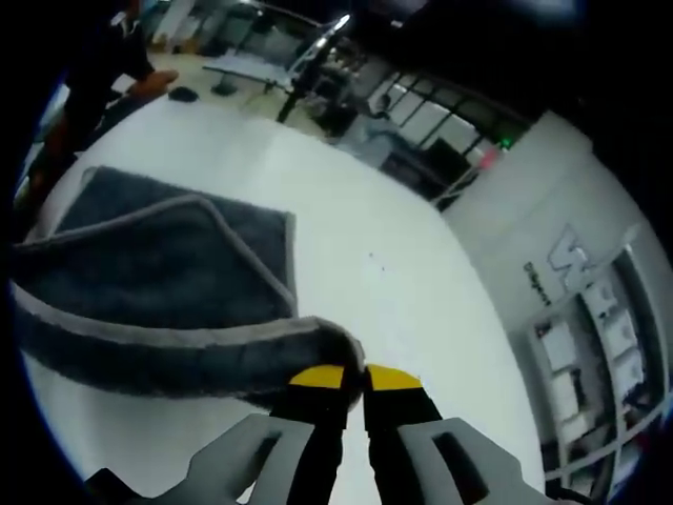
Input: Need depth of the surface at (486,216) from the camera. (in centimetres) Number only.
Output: 222.2
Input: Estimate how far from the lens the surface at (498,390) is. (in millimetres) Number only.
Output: 398
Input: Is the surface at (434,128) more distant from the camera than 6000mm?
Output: no
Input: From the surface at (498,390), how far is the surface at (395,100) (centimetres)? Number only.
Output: 628.6
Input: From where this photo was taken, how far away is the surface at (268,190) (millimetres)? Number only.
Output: 339
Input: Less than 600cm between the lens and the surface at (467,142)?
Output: yes
